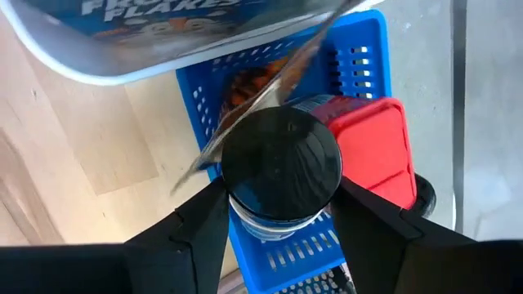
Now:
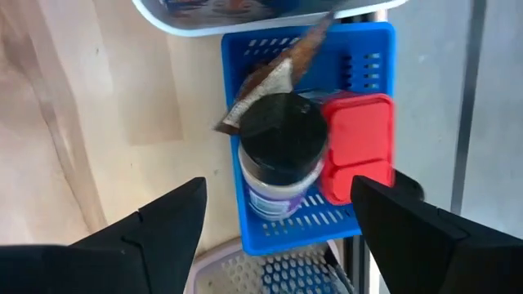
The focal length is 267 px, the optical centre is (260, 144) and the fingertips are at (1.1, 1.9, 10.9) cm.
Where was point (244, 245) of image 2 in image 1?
[249, 288]
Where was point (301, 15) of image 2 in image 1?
[268, 24]
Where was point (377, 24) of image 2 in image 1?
[363, 14]
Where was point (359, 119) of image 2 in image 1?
[370, 133]
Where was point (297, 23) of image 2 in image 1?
[270, 39]
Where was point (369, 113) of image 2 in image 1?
[380, 123]
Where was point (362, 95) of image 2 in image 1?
[365, 104]
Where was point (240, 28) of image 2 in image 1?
[194, 60]
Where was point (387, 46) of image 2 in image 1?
[378, 36]
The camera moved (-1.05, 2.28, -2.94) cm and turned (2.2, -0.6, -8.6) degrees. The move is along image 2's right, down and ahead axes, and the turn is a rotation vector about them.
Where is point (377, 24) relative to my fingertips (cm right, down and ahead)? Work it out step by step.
In image 1: (363, 14)
Lens distortion: small
Without the rotation = (363, 14) rotated by (-2.2, 0.6, 8.6) degrees = (382, 43)
Parallax in y = 43 - 24 = 19 px
Pixels from centre = 43 - 144 = -101 px
Depth = (focal length * move down - pixels from centre * move ahead) / parallax = (267 * 2.28 - (-101) * (-2.94)) / 19 = (608.76 - 296.94) / 19 = 311.82 / 19 = 16.4 cm
Right of the camera ~ 7.3 cm
Down from the camera ~ -7.5 cm
From the fingertips = (right, down, depth) - fingertips = (7.3, -7.5, 16.4) - (1.1, 1.9, 10.9) = (6.2, -9.4, 5.5) cm
Would the fingertips close on that exact spot? no
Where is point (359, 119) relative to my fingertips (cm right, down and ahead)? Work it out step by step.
In image 1: (370, 133)
Lens distortion: small
Without the rotation = (370, 133) rotated by (-2.2, 0.6, 8.6) degrees = (373, 160)
Parallax in y = 160 - 119 = 41 px
Pixels from centre = 160 - 144 = 16 px
Depth = (focal length * move down - pixels from centre * move ahead) / parallax = (267 * 2.28 - 16 * (-2.94)) / 41 = (608.76 - (-47.04)) / 41 = 655.8 / 41 = 16.0 cm
Right of the camera = (x - centre x) * depth / focal length = (359 - 260) * 16.0 / 267 = 5.9 cm
Down from the camera = (y - centre y) * depth / focal length = (119 - 144) * 16.0 / 267 = -1.5 cm
From the fingertips = (right, down, depth) - fingertips = (5.9, -1.5, 16.0) - (1.1, 1.9, 10.9) = (4.8, -3.4, 5.1) cm
Would the fingertips close on that exact spot? no
